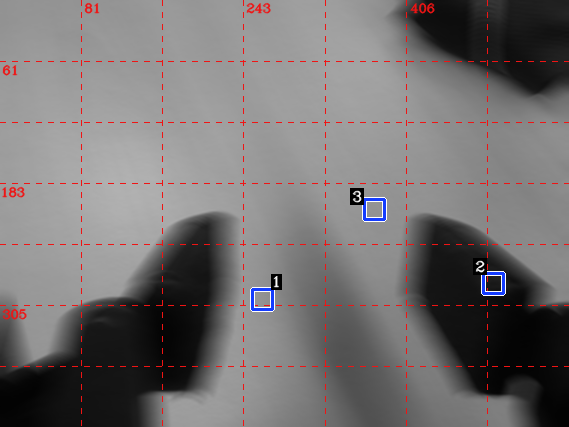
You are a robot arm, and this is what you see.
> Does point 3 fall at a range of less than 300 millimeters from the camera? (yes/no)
Yes
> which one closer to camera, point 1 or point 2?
point 2
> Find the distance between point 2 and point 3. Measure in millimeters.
86
